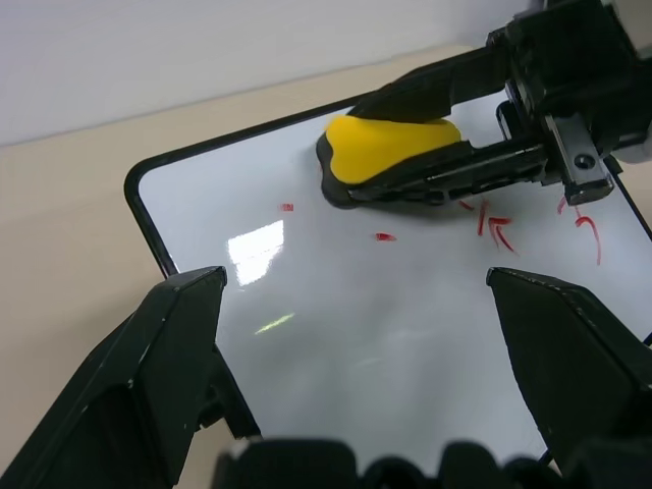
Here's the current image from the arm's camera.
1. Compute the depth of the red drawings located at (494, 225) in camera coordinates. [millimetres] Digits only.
179
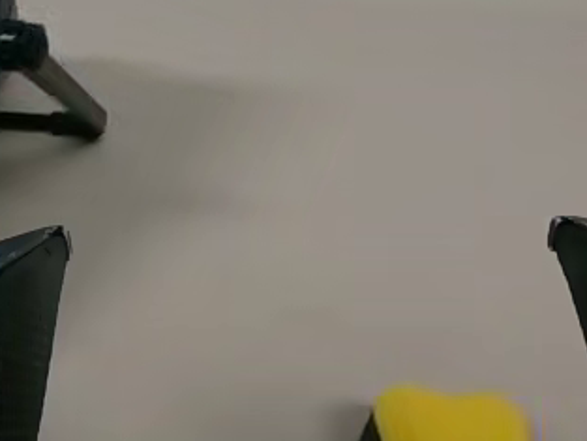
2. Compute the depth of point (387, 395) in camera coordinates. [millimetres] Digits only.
195
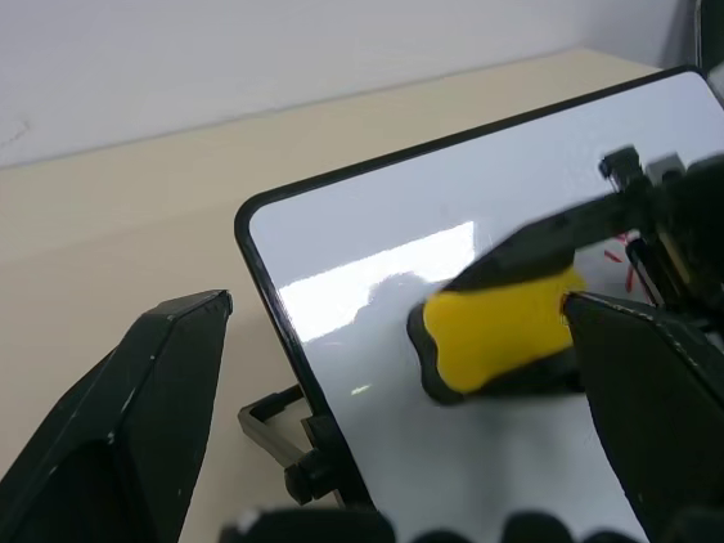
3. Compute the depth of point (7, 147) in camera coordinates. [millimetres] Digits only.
404
